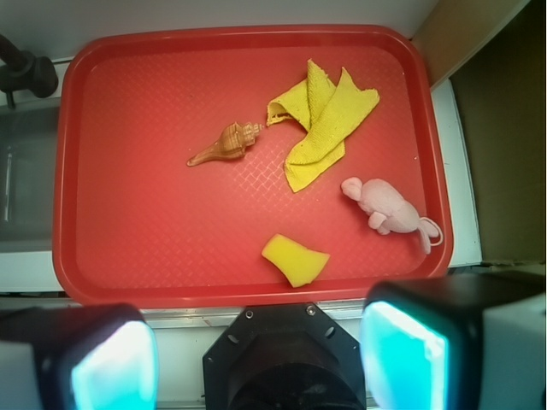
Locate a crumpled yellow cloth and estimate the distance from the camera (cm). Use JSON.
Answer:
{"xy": [323, 122], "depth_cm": 28.5}

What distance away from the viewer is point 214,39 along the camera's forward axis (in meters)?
0.312

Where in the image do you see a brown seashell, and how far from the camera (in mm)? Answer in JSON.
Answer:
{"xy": [226, 143], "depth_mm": 281}

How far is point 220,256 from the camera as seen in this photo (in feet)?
0.965

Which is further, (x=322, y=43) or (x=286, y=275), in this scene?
(x=322, y=43)

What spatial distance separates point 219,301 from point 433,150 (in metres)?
0.273

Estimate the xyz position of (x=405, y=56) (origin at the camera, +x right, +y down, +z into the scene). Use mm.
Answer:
(169, -177, 313)

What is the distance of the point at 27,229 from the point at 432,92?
0.497m

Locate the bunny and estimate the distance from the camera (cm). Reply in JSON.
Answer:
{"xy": [390, 207], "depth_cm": 26.4}

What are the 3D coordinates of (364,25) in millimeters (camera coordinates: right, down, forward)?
(121, -212, 311)

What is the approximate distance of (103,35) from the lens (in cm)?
31.0

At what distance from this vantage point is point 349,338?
0.871 ft

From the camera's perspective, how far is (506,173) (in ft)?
0.866

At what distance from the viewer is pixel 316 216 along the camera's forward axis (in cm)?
29.8

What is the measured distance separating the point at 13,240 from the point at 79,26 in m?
0.255

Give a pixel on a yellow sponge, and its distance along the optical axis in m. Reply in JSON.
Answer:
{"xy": [295, 259], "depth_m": 0.264}

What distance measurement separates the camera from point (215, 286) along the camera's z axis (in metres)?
0.290

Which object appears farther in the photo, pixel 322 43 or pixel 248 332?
pixel 322 43

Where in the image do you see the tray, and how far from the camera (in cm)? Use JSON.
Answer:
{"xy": [129, 213], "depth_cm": 30.0}

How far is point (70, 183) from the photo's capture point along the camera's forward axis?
11.78 inches

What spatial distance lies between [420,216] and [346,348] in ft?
0.521
